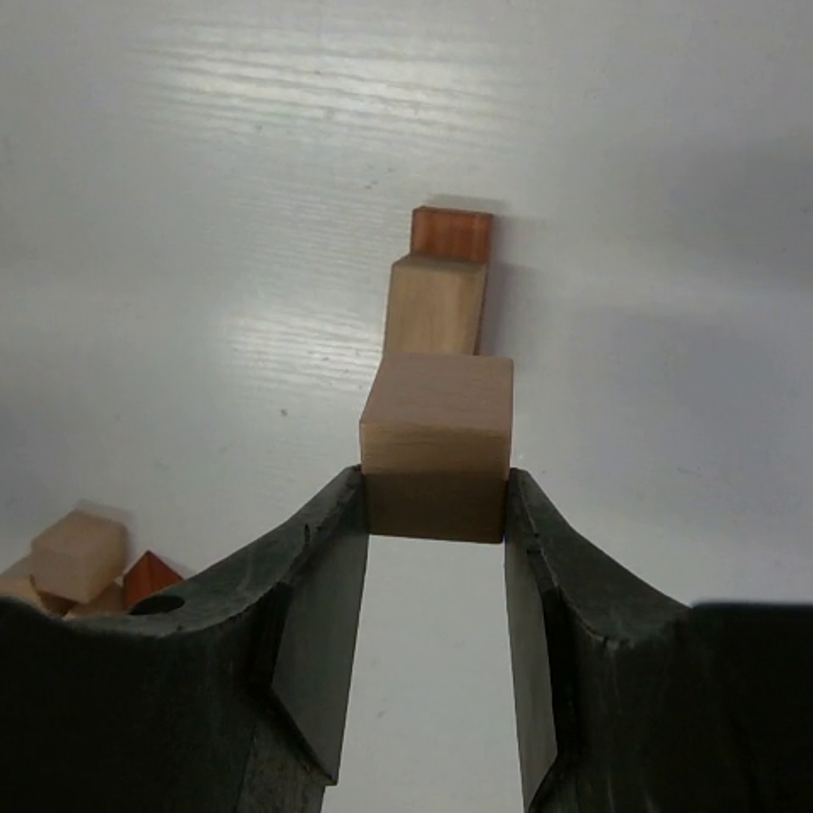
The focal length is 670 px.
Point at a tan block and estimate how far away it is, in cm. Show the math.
Position in the image: (80, 554)
Edge pixels: (35, 541), (121, 570)
Apparent size = sqrt((121 - 35)**2 + (570 - 541)**2) = 91 px
True size ~ 4.3 cm
Depth = focal length * true size / apparent size = 670 * 4.3 / 91 = 31.7 cm
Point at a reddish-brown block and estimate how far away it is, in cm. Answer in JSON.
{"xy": [148, 576], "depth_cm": 34.5}
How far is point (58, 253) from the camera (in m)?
0.297
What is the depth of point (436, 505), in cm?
13.8
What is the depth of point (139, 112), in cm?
26.9
